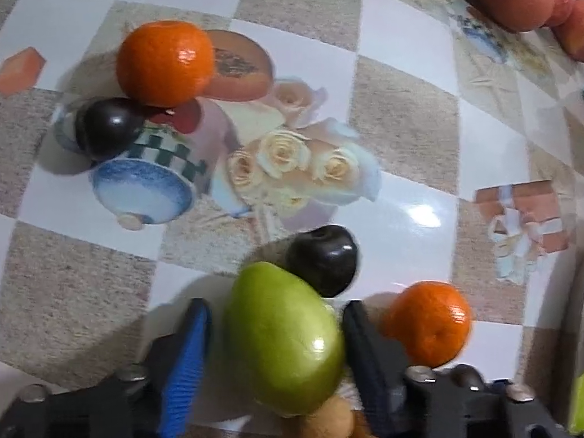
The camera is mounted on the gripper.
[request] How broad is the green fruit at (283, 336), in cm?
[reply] 3.5 centimetres.
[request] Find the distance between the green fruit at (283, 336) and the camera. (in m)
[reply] 0.097 metres.
